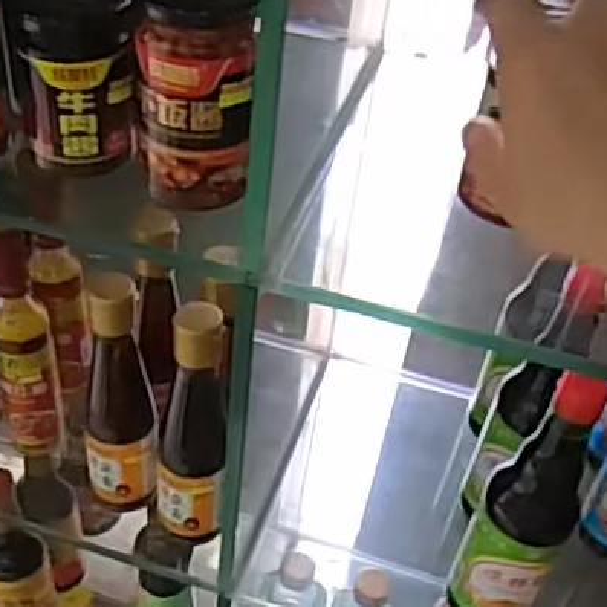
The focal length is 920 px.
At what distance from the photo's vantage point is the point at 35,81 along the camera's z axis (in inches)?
19.89

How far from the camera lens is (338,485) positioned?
4.624ft

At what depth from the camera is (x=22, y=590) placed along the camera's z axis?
2.988 ft

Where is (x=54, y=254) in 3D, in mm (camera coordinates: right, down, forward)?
(-202, -39, 729)

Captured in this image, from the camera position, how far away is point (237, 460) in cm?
58.6

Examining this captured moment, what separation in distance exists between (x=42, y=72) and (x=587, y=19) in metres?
0.272

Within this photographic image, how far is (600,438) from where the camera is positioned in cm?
77.4

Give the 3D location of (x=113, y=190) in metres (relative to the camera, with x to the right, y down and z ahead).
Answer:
(-0.139, -0.082, 0.668)

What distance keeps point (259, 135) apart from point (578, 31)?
0.473 feet

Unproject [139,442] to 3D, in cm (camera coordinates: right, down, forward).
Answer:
(-12.6, 10.7, 69.0)

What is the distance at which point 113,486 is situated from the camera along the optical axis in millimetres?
711

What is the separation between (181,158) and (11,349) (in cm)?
26.8

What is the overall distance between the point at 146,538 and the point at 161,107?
0.493 m

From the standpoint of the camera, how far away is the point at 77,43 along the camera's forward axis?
49.8 cm

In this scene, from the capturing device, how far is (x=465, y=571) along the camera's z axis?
67.4 centimetres

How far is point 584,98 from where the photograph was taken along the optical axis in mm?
342

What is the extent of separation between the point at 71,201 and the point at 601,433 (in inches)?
18.09
